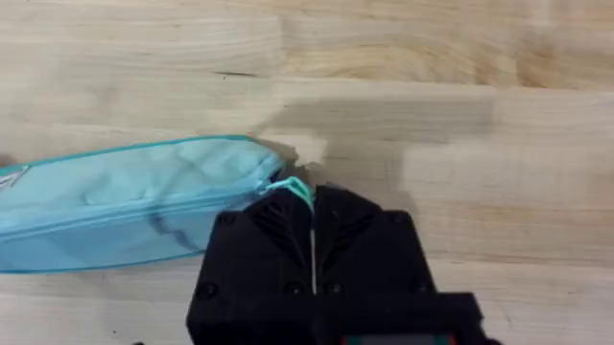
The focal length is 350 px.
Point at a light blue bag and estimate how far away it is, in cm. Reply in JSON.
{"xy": [113, 207], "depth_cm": 21.6}
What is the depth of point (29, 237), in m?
0.214
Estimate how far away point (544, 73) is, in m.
0.267
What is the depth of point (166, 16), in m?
0.266
